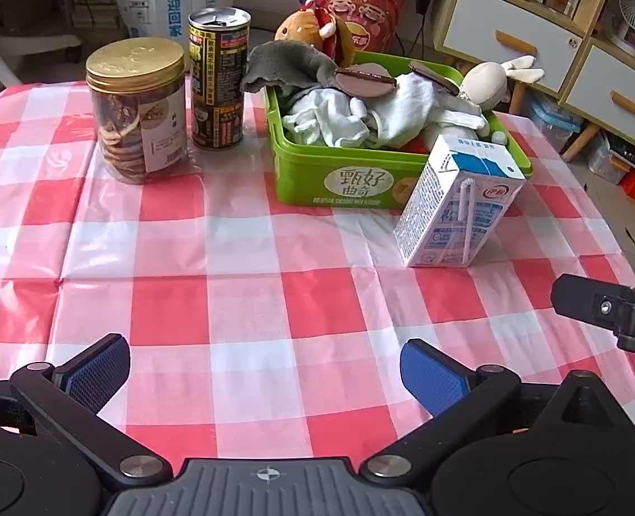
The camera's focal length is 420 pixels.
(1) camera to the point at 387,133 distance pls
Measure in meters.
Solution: approx. 0.348 meters
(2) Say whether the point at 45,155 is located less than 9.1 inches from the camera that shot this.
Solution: nope
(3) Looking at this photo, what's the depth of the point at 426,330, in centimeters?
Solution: approx. 30.3 centimeters
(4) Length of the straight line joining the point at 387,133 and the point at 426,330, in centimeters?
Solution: approx. 16.7 centimeters
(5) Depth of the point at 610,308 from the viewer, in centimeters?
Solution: approx. 13.4 centimeters
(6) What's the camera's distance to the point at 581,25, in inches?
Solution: approx. 32.8 inches
